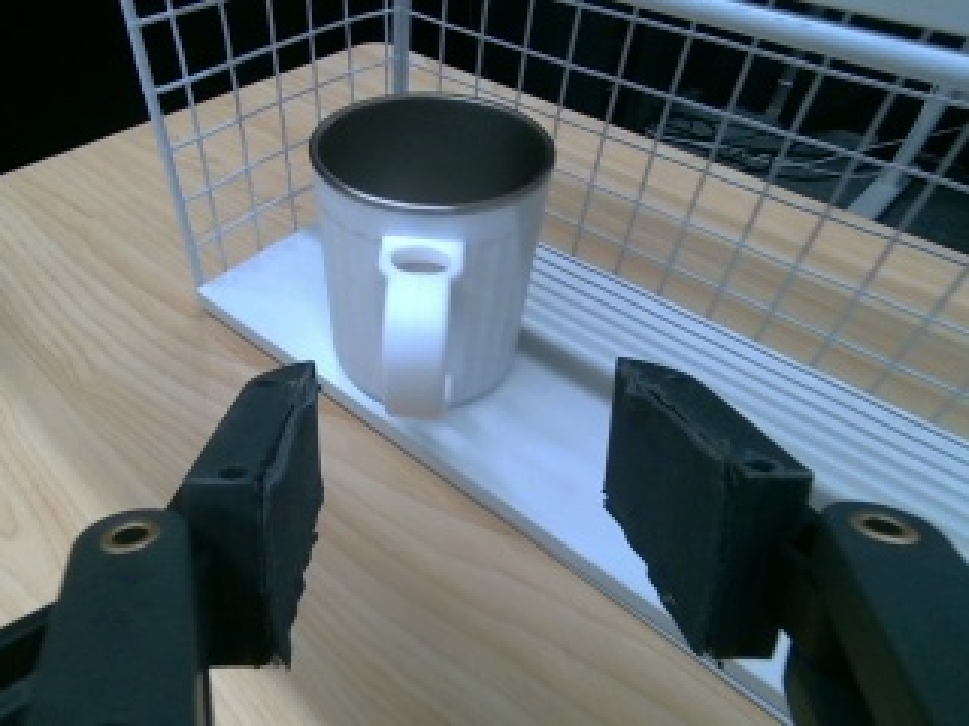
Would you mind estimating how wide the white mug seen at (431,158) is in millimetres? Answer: 74 millimetres.
